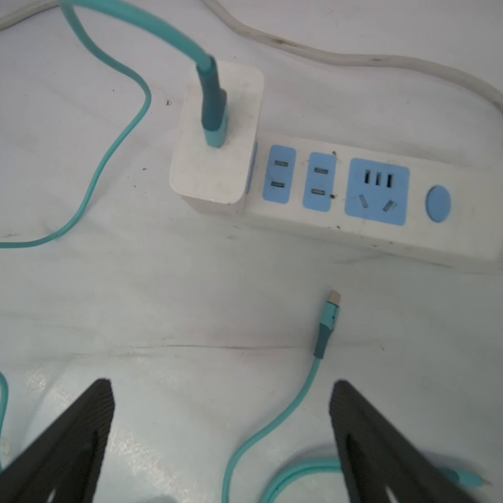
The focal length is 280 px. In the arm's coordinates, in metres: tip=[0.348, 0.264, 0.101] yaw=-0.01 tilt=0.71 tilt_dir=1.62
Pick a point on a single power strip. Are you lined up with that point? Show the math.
Single power strip: pixel (381, 204)
Going straight down, the gripper lands at: (230, 361)
Gap right in the picture ≈ 0.089 m
Gap up in the picture ≈ 0.086 m
Picture right, in the arm's axes = (cos(yaw), sin(yaw)) = (cos(-0.01), sin(-0.01)) = (1.000, -0.010)
Picture up, in the arm's axes = (-sin(yaw), cos(yaw)) = (0.010, 1.000)
Move = gap right × picture right + gap up × picture up = 0.089 × (1.000, -0.010) + 0.086 × (0.010, 1.000) = (0.090, 0.085) m
Target = tip + move = (0.348, 0.264) + (0.090, 0.085) = (0.438, 0.349) m
Distance to move = √(0.090² + 0.085²) = 0.124 m
Lined up (within 0.02 m)? 0.124 ≥ 0.02, so no
